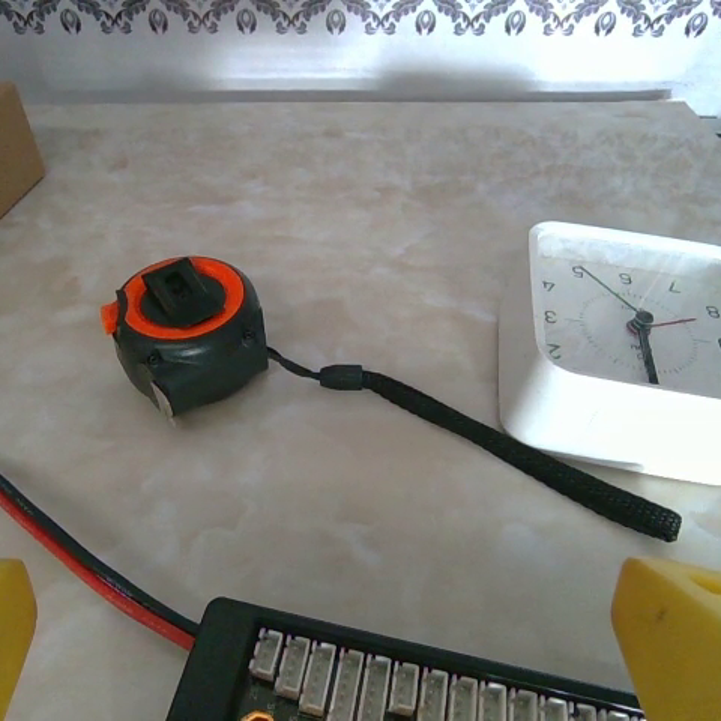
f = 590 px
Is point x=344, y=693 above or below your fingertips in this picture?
Below.
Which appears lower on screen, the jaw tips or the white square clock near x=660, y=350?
The jaw tips.
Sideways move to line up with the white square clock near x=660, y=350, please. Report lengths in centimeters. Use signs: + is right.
11.3
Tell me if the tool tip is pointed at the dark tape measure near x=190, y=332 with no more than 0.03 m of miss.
No.
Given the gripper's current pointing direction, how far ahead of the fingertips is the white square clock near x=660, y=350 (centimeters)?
11.0
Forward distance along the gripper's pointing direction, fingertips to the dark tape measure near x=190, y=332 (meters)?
0.117
